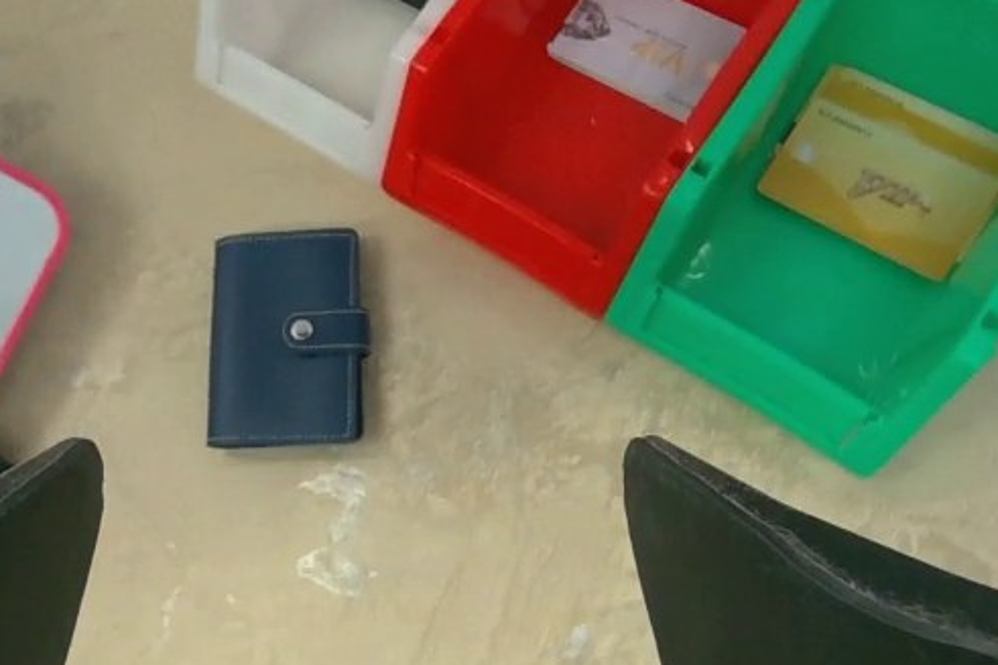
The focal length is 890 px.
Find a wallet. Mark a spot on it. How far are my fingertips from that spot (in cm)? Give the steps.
Where the fingertips would meet: pixel (360, 454), depth ~ 15.0 cm
Wallet: pixel (291, 324), depth ~ 41.5 cm
Forward = object depth - fingertip depth = 41.5 - 15.0 = 26.5 cm
Right of the fingertips ~ -3.5 cm
Down from the fingertips ~ -3.4 cm
Total distance = sqrt(forward**2 + right**2 + down**2) = sqrt(26.5**2 + (-3.5)**2 + (-3.4)**2) = 26.9 cm
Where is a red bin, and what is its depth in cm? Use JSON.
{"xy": [535, 157], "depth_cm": 43.0}
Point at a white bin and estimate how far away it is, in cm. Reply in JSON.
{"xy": [307, 39], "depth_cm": 47.8}
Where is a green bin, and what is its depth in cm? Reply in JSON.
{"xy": [840, 340], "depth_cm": 38.0}
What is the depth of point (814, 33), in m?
0.341
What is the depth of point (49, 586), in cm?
12.4
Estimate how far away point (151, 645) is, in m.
0.415
